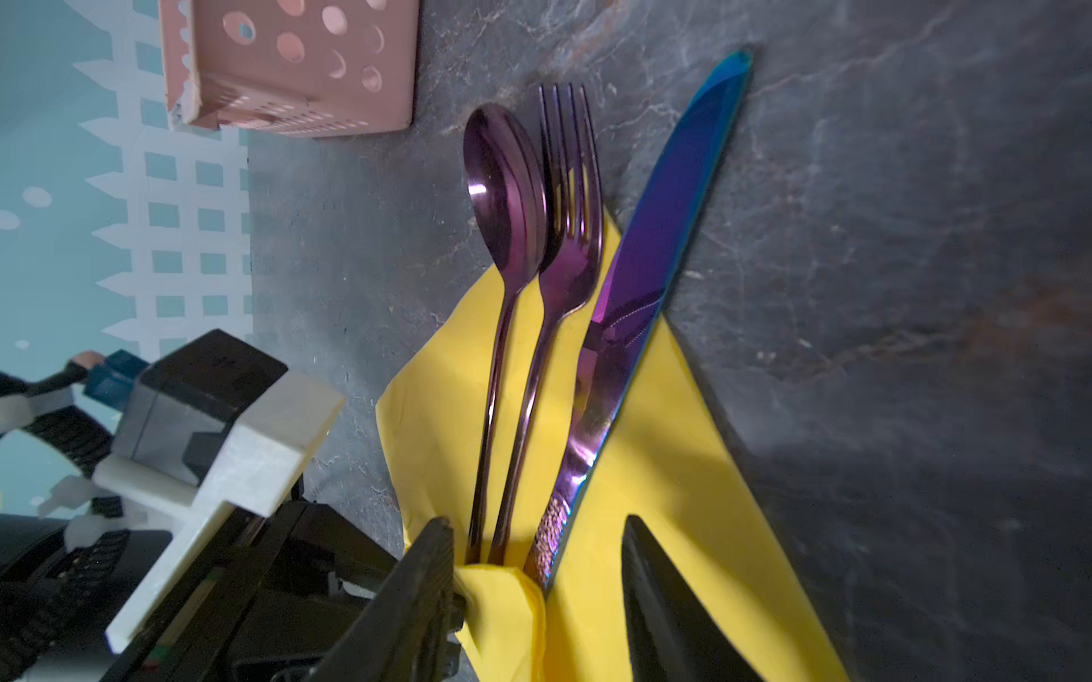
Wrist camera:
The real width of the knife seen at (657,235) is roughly 2 centimeters.
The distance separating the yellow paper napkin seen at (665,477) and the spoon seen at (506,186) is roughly 9 centimeters.
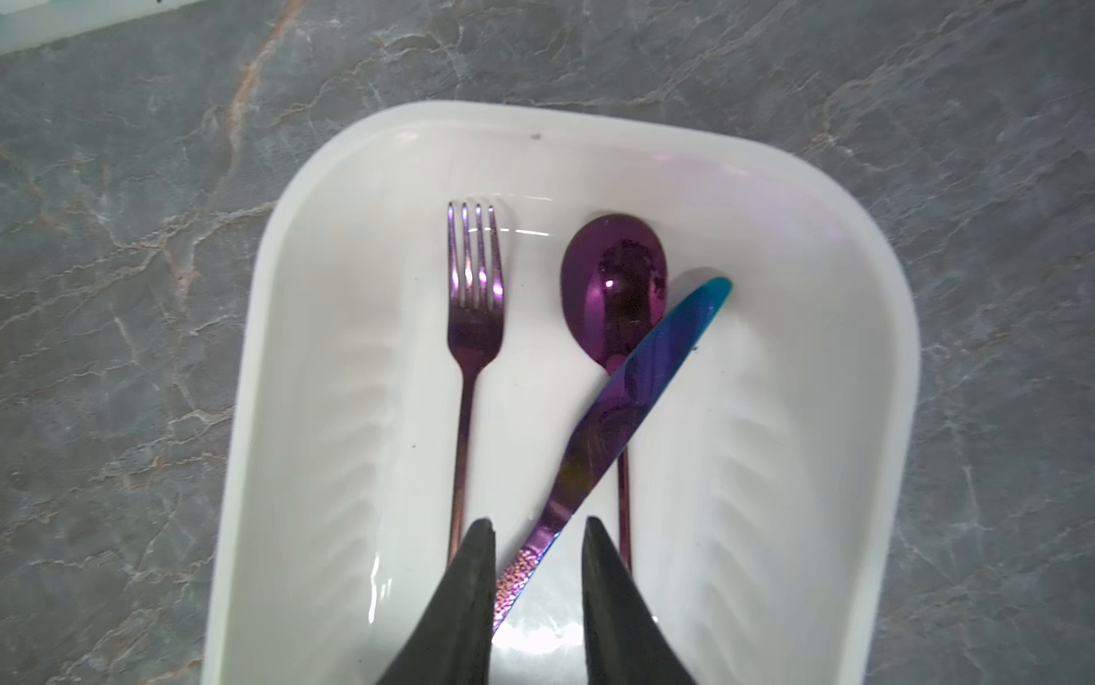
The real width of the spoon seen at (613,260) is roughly 4 centimeters.
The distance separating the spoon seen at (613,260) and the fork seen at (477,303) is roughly 6 centimeters.
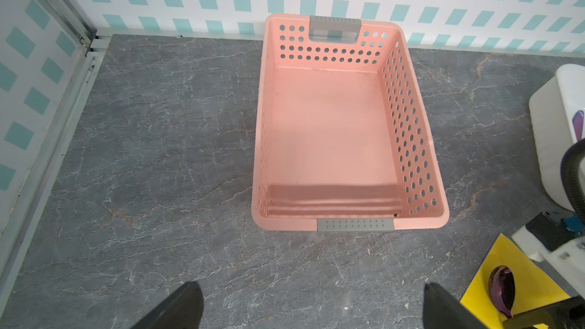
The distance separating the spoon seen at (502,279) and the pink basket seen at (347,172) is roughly 23 centimeters.
